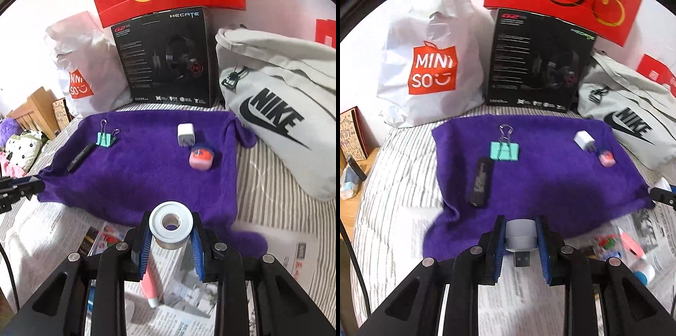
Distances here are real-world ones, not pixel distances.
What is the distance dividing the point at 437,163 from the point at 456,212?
7.7 centimetres

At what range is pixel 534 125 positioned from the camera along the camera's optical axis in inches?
11.34

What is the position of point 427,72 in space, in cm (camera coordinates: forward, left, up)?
(19.6, 13.0, 15.3)

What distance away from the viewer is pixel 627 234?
188 millimetres

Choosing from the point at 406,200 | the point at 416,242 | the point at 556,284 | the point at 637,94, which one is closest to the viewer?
the point at 556,284

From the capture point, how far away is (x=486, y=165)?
0.226 meters

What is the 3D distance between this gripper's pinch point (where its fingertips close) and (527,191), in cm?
9.4

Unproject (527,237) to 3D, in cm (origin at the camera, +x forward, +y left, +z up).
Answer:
(9.8, -1.3, -4.6)

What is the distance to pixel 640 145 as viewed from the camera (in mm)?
284

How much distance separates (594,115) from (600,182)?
194 millimetres

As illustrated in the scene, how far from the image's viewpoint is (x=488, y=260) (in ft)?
0.225

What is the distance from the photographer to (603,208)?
211mm

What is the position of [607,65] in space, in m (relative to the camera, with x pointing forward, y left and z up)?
(0.242, -0.212, 0.234)

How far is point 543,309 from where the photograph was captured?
12.3cm

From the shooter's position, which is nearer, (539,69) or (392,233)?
(392,233)

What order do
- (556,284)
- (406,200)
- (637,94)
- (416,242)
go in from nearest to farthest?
(556,284) < (416,242) < (406,200) < (637,94)

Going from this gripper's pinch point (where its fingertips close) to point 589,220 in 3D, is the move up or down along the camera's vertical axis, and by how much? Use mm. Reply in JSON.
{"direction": "down", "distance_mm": 30}

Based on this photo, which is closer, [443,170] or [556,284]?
[556,284]

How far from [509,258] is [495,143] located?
0.164 meters

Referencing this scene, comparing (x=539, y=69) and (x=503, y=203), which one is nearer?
(x=503, y=203)

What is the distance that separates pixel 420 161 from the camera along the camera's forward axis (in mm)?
238

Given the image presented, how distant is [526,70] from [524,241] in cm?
32.1

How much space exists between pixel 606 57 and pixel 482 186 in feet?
1.284

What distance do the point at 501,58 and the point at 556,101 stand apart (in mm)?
169

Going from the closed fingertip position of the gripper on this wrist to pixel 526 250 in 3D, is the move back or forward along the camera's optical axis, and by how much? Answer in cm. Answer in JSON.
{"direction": "back", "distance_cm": 2.8}

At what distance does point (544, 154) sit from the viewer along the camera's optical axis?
268 mm

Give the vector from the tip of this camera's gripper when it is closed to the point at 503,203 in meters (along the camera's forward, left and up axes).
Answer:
(0.077, 0.016, -0.002)
